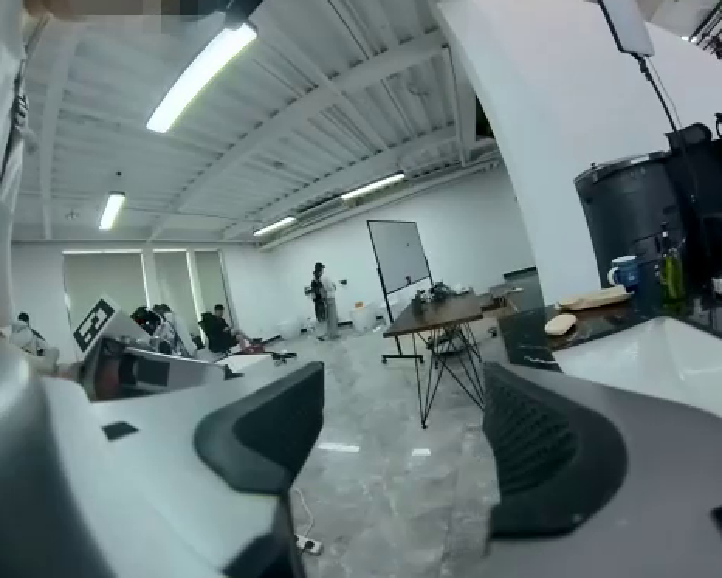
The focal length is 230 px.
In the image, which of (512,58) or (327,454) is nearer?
(512,58)

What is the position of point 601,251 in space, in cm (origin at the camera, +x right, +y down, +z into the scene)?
(127.7, -15.3, 85.9)

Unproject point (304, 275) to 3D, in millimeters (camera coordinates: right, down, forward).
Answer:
(-1266, -296, 5244)

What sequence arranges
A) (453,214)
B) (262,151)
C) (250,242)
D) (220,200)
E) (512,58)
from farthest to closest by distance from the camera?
1. (250,242)
2. (453,214)
3. (220,200)
4. (262,151)
5. (512,58)

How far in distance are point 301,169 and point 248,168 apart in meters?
0.794

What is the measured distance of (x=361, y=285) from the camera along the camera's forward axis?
503.4 cm

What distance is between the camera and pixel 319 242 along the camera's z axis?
504.8cm

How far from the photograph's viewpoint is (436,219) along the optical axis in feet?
14.332

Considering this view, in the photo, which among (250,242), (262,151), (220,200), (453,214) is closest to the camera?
(262,151)

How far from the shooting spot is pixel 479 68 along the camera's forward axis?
80.7 cm

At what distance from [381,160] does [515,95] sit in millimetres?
2753

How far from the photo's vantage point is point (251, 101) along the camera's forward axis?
67.23 inches

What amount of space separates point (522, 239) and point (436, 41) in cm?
384.6

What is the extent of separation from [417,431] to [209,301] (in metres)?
4.986

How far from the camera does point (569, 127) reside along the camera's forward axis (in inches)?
35.95

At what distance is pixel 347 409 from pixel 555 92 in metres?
3.003

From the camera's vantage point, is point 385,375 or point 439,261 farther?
point 439,261

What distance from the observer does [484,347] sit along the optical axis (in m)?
2.425

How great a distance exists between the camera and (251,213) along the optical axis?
444.9 centimetres

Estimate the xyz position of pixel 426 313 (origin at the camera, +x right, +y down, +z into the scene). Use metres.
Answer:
(0.470, 0.186, 1.653)

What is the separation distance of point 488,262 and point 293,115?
13.468ft

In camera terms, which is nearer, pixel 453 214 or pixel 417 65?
pixel 417 65

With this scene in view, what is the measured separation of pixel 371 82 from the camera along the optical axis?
5.236ft
